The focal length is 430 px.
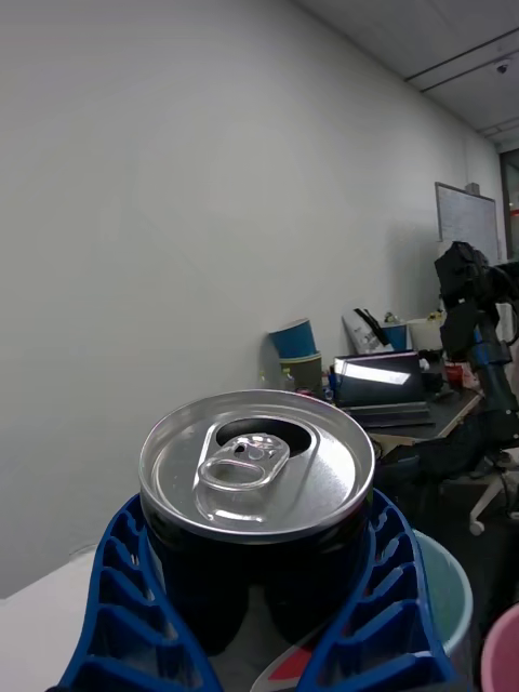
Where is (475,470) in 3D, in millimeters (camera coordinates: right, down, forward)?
(277, 153, 530)

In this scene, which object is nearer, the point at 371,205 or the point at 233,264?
the point at 233,264

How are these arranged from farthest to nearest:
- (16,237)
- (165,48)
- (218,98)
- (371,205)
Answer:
(371,205) → (218,98) → (165,48) → (16,237)

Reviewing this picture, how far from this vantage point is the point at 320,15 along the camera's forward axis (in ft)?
8.179

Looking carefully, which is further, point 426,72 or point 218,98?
point 426,72

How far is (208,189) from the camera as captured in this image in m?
1.723

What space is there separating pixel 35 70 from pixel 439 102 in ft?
12.754

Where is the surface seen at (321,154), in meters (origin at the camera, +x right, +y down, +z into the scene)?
(0.373, -1.096, 2.369)

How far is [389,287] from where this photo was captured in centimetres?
297.1

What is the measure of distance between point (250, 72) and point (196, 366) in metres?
1.394

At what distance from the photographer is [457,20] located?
2.801 m

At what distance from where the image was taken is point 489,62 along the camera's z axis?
11.048ft

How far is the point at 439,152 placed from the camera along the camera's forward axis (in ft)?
12.759

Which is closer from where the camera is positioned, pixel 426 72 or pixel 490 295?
pixel 490 295

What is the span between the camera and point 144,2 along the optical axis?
60.01 inches

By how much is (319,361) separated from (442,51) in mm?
2785

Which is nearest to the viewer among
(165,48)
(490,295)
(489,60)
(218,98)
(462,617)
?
(462,617)

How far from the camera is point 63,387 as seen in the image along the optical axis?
4.115ft

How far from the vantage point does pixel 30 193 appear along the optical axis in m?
1.206

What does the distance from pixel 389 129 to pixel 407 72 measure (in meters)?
0.647

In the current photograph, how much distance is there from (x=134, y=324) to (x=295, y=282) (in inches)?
38.13

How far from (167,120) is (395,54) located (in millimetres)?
2375

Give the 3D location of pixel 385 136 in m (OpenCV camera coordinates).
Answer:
(0.936, -1.529, 3.025)
